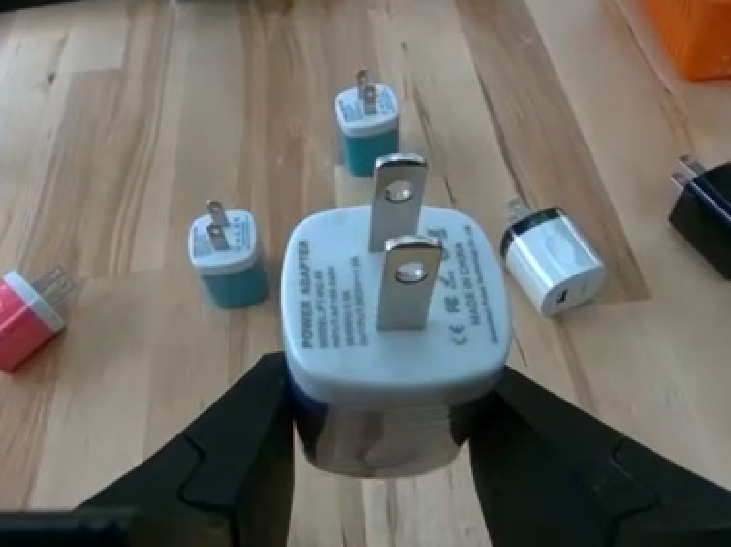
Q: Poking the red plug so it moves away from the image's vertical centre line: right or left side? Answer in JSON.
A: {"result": "right"}
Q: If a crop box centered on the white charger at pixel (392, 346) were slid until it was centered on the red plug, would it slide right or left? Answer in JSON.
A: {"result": "left"}
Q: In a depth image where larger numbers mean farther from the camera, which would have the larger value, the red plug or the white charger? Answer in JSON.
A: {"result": "the red plug"}
